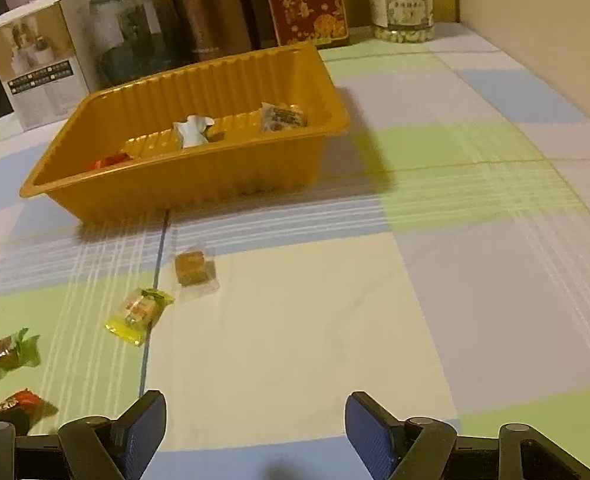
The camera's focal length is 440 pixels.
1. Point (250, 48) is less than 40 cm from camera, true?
no
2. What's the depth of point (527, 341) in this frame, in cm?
23.1 cm
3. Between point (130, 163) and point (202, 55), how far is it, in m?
0.354 m
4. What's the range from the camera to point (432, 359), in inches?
9.2 in
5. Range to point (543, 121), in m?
0.414 m
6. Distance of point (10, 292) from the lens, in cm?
32.0 cm
